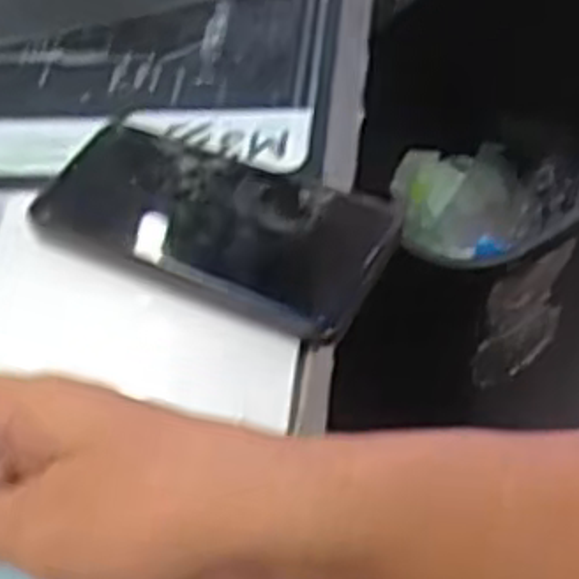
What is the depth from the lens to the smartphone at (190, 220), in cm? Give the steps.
Edges: (70, 159), (376, 282)
Actual span across the view ~ 15.5 cm
Span in the image = sqrt((376 - 70)**2 + (282 - 159)**2) = 330 px
Focal length ~ 1090 px
Distance from the camera = focal length * actual span / span in the image = 1090 * 15.5 / 330 = 51.2 cm
